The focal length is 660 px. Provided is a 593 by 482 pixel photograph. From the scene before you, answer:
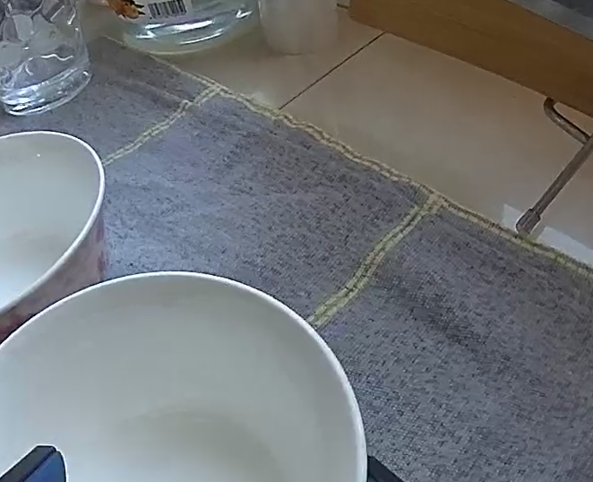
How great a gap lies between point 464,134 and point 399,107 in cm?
3.9

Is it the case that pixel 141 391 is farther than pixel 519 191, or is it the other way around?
pixel 519 191

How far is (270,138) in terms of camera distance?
32.9 centimetres

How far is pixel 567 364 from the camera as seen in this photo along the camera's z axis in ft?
0.755

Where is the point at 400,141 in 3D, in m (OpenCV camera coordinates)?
(0.052, -0.049, 0.326)

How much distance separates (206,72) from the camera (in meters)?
0.387

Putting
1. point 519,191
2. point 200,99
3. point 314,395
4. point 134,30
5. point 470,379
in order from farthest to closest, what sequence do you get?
point 134,30
point 200,99
point 519,191
point 470,379
point 314,395

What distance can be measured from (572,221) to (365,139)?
0.109 meters

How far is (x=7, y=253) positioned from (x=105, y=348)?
0.142m

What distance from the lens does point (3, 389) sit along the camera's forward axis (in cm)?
15.2

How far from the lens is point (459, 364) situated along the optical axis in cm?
23.5

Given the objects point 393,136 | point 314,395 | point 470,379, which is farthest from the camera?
point 393,136

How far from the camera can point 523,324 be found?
0.243m

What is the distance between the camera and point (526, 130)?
1.060 feet

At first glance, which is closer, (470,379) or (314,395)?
(314,395)

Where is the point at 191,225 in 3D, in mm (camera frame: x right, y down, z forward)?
(-46, -7, 292)

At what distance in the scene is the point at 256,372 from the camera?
6.17 inches

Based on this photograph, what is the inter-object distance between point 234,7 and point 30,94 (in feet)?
0.439

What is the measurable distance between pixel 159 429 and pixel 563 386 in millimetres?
146

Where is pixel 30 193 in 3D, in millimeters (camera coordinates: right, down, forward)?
(-114, -22, 272)

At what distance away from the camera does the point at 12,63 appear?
0.350 m
